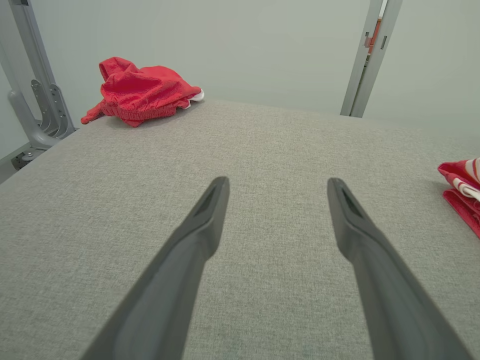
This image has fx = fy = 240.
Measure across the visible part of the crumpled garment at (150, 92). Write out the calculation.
Real size ≈ 17.1 cm
Edge pixels: (100, 90), (204, 96)
Apparent size = √((204 - 100)² + (96 - 90)²) = 104 px
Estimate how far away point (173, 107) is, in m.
0.390
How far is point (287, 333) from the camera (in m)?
0.171
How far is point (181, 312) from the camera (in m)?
0.063
